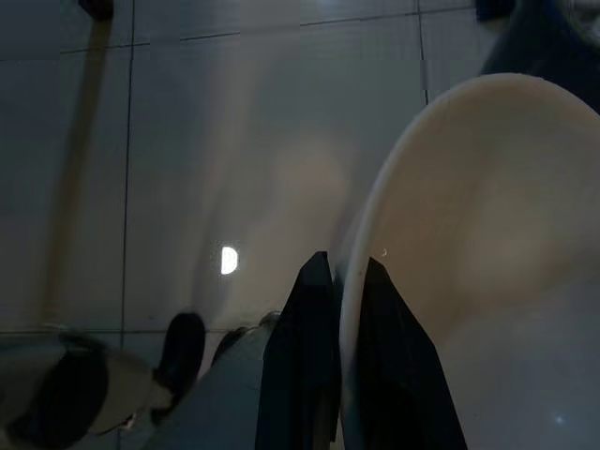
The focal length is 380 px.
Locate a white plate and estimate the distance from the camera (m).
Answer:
(487, 216), 0.131 m

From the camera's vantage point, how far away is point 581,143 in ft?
0.38

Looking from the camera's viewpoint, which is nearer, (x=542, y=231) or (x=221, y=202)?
(x=542, y=231)

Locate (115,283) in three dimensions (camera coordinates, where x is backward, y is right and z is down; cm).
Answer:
(-69.2, -33.6, 11.6)

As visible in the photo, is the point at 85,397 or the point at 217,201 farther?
the point at 217,201

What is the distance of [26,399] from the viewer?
314 millimetres

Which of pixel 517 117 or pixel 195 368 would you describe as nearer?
pixel 517 117

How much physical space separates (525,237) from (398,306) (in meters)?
0.09

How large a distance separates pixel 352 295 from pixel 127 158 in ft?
2.49

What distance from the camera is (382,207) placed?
8.2 centimetres

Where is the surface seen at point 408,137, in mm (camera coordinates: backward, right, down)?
(-84, 24, -18)

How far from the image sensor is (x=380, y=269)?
0.275 feet

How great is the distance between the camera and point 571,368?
13.4cm

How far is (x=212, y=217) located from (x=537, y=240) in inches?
23.62

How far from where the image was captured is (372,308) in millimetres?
74

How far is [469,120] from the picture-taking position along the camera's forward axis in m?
0.10

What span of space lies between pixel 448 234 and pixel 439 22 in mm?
719

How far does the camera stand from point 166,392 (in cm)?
56.5
